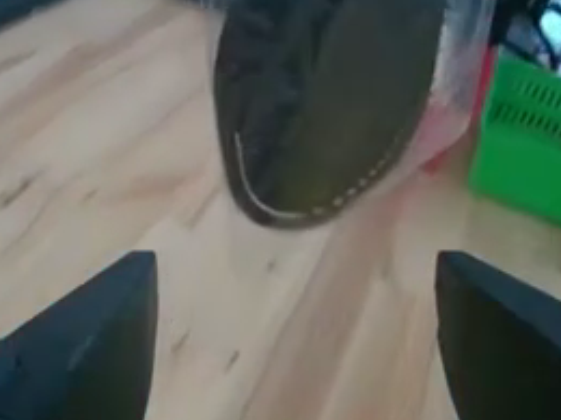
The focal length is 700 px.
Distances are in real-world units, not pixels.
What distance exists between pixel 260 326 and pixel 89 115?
0.22 m

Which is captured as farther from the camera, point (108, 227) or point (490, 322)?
point (108, 227)

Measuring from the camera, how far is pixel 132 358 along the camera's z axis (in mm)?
87

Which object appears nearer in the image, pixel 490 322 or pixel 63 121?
pixel 490 322

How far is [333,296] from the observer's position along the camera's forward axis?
16.02 inches

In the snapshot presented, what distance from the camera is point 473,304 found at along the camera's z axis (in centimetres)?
9.4

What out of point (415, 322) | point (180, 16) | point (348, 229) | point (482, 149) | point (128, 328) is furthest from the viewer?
point (180, 16)

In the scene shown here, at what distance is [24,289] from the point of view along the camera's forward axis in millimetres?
354

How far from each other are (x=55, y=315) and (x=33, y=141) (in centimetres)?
40.4

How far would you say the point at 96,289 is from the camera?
0.288 ft

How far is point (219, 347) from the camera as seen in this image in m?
0.36

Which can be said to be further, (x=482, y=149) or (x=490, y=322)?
(x=482, y=149)

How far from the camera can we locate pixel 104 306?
0.272ft

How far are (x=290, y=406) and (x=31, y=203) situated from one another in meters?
0.19

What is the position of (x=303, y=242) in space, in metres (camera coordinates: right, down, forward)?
(0.013, 0.020, 0.438)

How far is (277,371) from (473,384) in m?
0.27

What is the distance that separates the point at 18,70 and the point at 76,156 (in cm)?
11.6

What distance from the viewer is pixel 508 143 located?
1.627ft

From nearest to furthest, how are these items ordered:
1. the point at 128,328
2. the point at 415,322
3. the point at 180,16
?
the point at 128,328 < the point at 415,322 < the point at 180,16

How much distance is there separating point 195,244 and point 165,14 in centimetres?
32.7

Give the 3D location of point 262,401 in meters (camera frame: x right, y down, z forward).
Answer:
(-0.009, 0.091, 0.338)

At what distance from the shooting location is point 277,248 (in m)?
0.43

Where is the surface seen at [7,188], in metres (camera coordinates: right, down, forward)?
(-0.164, -0.013, 0.411)
